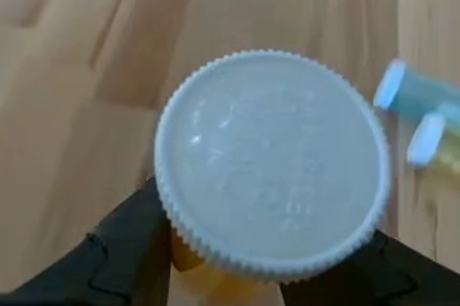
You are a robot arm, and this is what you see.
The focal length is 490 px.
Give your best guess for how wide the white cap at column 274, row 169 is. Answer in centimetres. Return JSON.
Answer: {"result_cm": 3.1}
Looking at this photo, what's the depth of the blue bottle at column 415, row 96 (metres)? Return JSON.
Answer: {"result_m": 0.251}
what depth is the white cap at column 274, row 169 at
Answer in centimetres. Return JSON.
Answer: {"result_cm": 6.5}
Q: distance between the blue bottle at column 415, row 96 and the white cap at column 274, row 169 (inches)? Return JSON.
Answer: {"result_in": 8.5}
